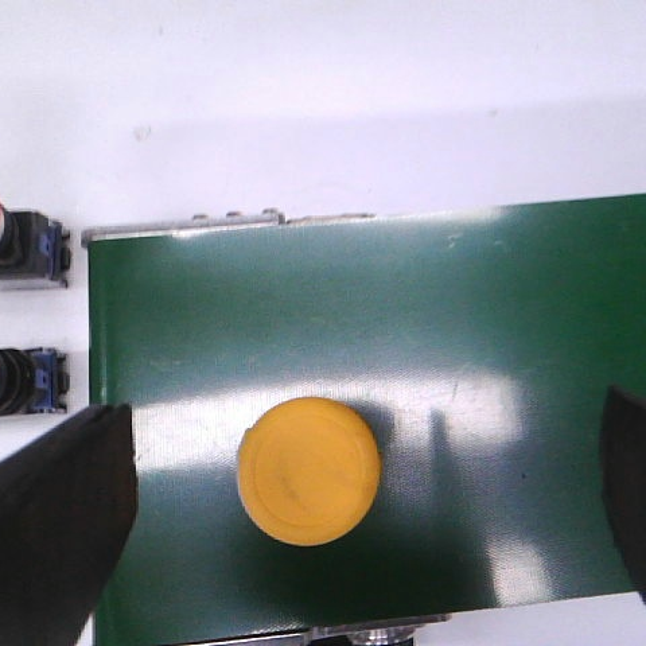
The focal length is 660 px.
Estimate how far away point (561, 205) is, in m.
0.26
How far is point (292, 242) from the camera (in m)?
0.26
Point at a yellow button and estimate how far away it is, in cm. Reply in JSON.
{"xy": [308, 469], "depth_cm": 17.9}
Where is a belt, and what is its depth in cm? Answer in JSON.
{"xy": [540, 310], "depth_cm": 25.5}
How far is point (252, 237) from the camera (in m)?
0.26
